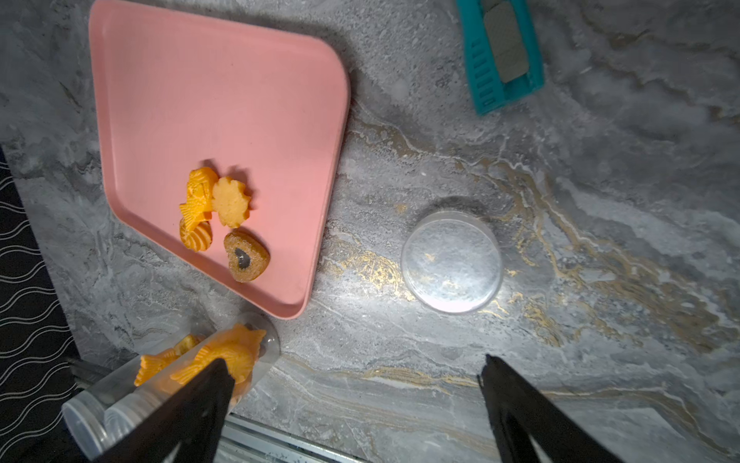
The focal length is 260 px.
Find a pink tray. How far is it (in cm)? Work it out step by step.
Location: (227, 95)
Endpoints: (181, 257), (227, 21)
Size in the image = sqrt((227 - 181)^2 + (257 - 21)^2) = 240 px
True size ≈ 22.7 cm
Depth = focal length * true size / size in the image = 260 * 22.7 / 240 = 24.6 cm
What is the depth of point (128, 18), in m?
0.26
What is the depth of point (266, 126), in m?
0.22
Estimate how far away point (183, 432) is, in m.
0.07
